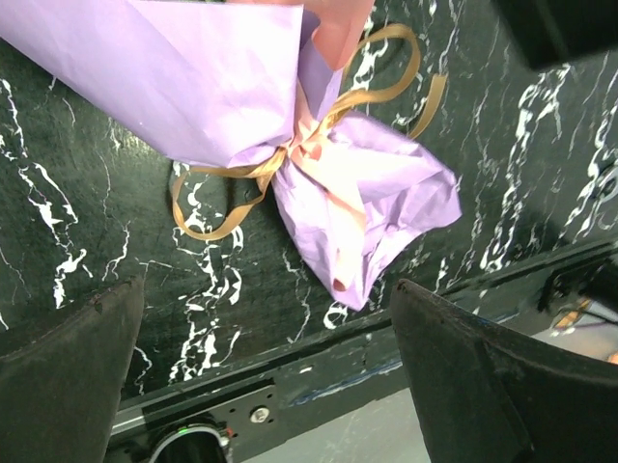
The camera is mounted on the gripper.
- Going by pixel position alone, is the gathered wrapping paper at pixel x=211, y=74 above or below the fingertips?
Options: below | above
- above
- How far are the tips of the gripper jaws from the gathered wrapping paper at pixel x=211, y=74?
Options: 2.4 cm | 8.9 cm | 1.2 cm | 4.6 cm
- 8.9 cm
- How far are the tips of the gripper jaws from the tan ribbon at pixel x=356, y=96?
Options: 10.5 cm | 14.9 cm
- 14.9 cm
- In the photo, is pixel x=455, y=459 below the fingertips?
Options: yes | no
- yes
